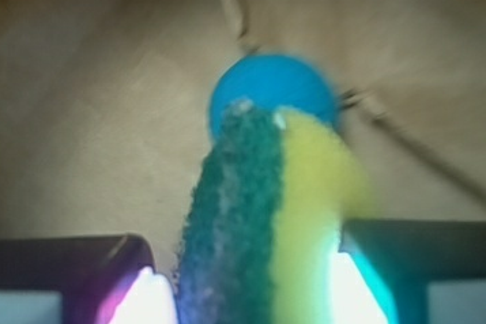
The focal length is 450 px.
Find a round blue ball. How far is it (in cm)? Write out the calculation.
Location: (268, 79)
Endpoints: (211, 98), (330, 89)
Size in pixels = √((330 − 211)² + (98 − 89)²) = 119 px
Physical size ≈ 3.7 cm
Depth = focal length × physical size ÷ size in pixels = 450 × 3.7 ÷ 119 = 14.0 cm
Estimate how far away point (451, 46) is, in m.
0.17
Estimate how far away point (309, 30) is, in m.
0.17
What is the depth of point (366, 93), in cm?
16.0
